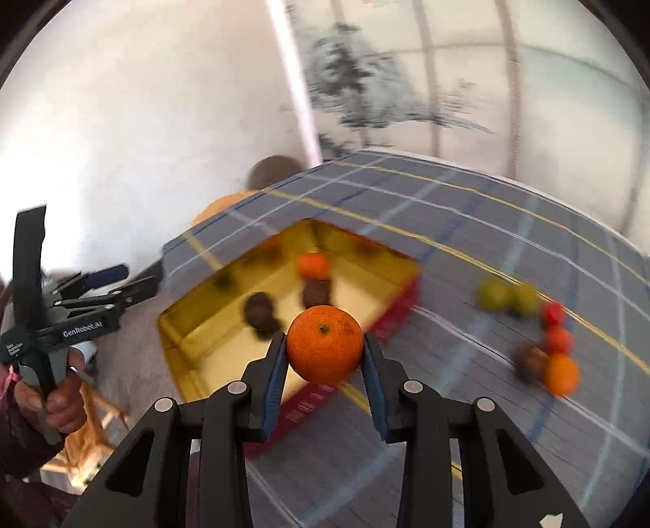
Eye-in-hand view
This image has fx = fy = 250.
Input: Estimate how far the orange mandarin at (325, 344) lies from the gold tin tray at (196, 345) in the physical scene. Use a full sentence.
Output: The direct distance between the gold tin tray at (196, 345) and the orange mandarin at (325, 344) works out to 22.4 centimetres.
Input: Given the orange mandarin at (325, 344) and the spot at (450, 98), return the one closer to the camera. Use a full sentence.
Output: Looking at the orange mandarin at (325, 344) and the spot at (450, 98), the camera sits closer to the orange mandarin at (325, 344).
Input: Need to know the nearer one: the spot at (219, 338) or the spot at (215, 104). Use a full sentence.
Output: Comparing how far the spot at (219, 338) and the spot at (215, 104) are from the camera, the nearer is the spot at (219, 338).
Input: If you measured from the camera, would the spot at (500, 102) or the spot at (358, 278) be closer? Use a full sentence.
Output: Of the spot at (500, 102) and the spot at (358, 278), the shallower in depth is the spot at (358, 278).
